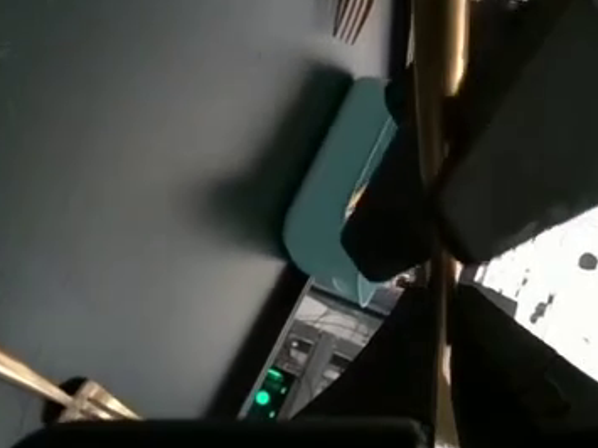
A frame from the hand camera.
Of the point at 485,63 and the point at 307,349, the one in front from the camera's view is the point at 485,63.
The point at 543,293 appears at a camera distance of 3.722 m.
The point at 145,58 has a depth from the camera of 0.238 m.
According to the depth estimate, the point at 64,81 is 0.204 m from the camera.
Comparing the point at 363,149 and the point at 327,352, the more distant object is the point at 327,352.
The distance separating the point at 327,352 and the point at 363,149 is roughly 2.524 m.
